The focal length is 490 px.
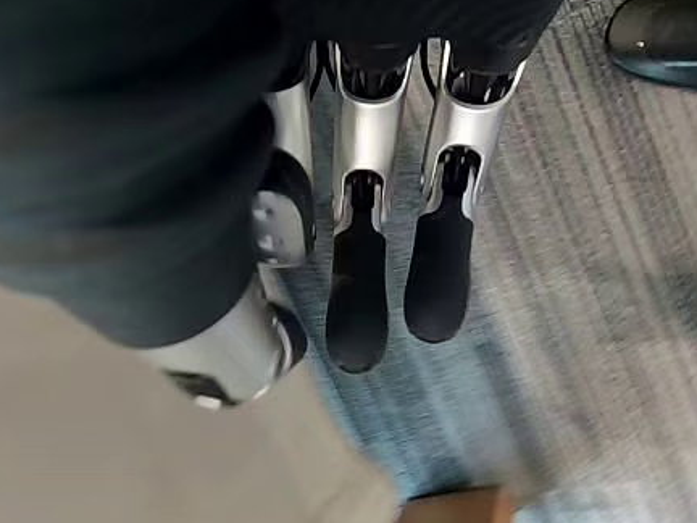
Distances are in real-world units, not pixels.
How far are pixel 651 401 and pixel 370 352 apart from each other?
0.655 metres

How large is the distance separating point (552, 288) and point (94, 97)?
66.1cm

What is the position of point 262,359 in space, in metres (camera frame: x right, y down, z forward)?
(-0.017, 0.019, 0.095)

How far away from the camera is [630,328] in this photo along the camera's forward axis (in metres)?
0.628

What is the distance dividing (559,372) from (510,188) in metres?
0.260

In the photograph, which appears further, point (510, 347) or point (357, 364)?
point (510, 347)

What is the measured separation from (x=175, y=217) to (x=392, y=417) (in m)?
0.774

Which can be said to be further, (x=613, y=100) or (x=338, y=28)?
(x=613, y=100)

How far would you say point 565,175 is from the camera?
1.961 feet

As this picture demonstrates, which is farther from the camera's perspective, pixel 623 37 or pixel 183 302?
pixel 623 37

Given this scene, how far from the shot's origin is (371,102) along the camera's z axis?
12.8 centimetres

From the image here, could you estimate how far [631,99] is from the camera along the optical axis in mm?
558

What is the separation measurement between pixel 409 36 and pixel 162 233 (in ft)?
0.158

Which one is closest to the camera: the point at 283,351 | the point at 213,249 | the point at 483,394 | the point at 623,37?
the point at 213,249

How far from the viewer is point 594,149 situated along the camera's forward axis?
22.88 inches

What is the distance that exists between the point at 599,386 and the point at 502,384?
12.1 cm

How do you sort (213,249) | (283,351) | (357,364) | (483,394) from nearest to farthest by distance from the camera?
(213,249) → (283,351) → (357,364) → (483,394)

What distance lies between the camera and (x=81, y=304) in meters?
0.070

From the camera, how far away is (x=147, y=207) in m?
0.060

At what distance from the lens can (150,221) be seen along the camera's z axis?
0.061 metres

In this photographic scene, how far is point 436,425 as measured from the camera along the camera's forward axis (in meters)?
0.763

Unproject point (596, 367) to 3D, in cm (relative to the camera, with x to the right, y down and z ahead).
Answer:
(32.4, 14.0, 65.7)

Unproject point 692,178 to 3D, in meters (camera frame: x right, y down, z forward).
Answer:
(0.373, -0.089, 0.561)
